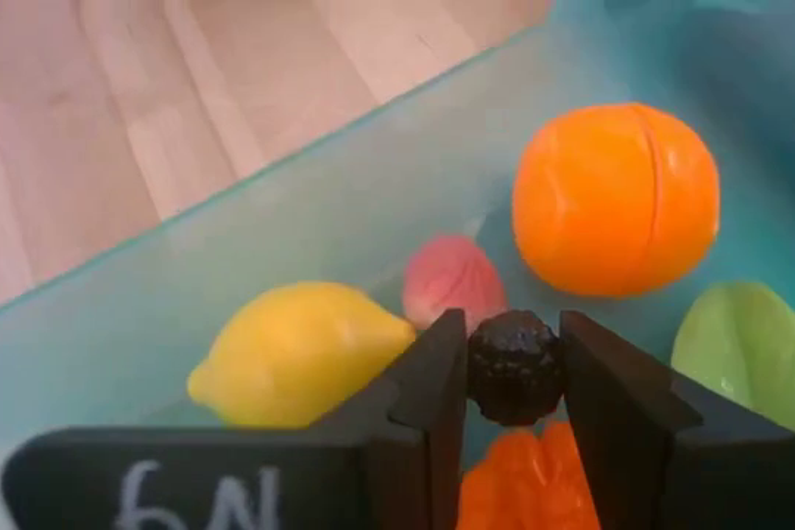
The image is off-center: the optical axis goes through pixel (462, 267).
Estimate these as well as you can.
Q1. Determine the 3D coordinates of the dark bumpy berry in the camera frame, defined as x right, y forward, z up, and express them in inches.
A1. [0.4, 3.7, -0.8]

